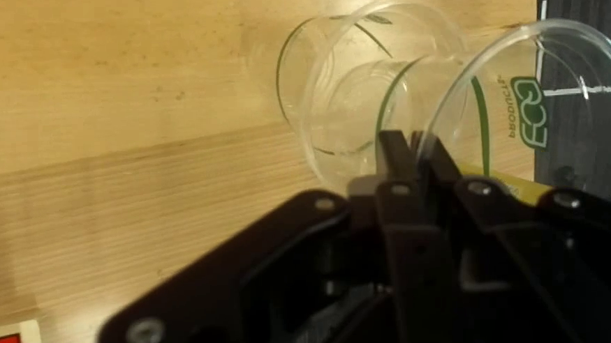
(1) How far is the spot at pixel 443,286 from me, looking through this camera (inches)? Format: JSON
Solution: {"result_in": 3.4}
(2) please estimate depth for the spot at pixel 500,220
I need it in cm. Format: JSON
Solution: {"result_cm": 11.1}
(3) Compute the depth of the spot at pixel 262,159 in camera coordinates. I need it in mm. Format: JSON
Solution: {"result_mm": 329}
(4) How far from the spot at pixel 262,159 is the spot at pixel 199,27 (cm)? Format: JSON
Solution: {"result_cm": 9.0}
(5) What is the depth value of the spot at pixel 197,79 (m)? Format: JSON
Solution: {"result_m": 0.299}
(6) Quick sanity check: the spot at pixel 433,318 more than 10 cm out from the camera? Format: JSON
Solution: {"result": false}
